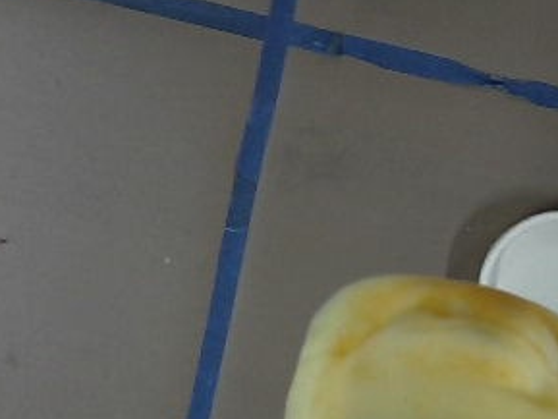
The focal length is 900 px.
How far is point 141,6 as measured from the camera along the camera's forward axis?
1.201 ft

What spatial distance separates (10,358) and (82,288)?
0.04 meters

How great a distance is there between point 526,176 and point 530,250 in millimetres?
32

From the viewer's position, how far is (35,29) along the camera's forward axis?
0.37 metres

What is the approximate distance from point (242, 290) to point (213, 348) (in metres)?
0.03

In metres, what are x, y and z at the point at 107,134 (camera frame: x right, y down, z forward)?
(-0.069, -0.030, 0.376)

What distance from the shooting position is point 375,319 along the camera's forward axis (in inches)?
6.92

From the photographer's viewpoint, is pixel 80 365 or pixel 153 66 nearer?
pixel 153 66

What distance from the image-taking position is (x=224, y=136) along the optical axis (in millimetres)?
376

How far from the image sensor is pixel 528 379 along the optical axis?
15.9 centimetres

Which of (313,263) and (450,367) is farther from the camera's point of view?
(313,263)

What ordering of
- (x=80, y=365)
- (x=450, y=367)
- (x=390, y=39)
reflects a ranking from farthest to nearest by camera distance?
(x=80, y=365) > (x=390, y=39) > (x=450, y=367)

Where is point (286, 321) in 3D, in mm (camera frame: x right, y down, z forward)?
(3, 49, 392)

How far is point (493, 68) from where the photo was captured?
14.55 inches

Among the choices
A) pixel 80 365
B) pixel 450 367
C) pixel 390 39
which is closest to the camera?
pixel 450 367

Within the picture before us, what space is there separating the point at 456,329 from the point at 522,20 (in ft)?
0.77

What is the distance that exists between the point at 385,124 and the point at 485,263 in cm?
7.3

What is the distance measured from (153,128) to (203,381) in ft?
0.37

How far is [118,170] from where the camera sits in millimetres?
379

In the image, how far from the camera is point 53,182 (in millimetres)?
381

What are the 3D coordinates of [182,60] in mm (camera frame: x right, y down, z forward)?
(-38, -59, 370)

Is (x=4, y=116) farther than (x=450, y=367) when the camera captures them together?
Yes

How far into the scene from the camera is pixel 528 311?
171mm
